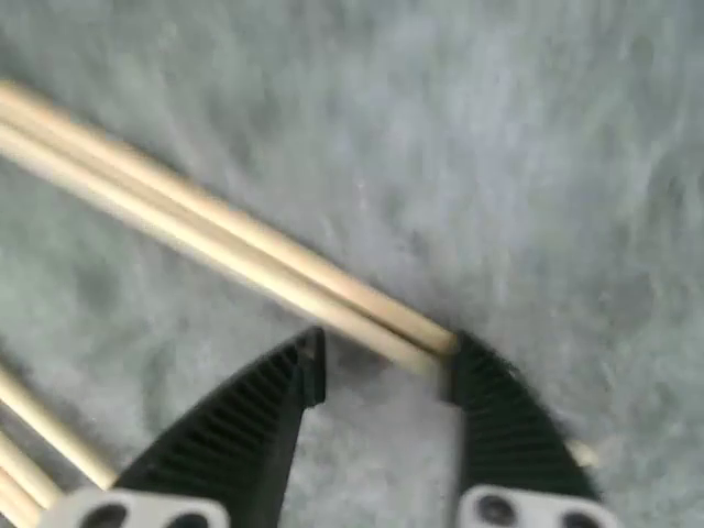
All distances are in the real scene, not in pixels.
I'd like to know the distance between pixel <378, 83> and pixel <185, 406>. Approximately 98 millimeters.
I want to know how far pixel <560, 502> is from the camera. Approximately 77 millimeters.
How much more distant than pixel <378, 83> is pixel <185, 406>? Approximately 29 millimeters.
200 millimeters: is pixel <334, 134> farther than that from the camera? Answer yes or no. No.
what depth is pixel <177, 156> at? Approximately 112 millimeters.
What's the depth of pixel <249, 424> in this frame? Approximately 94 millimeters.
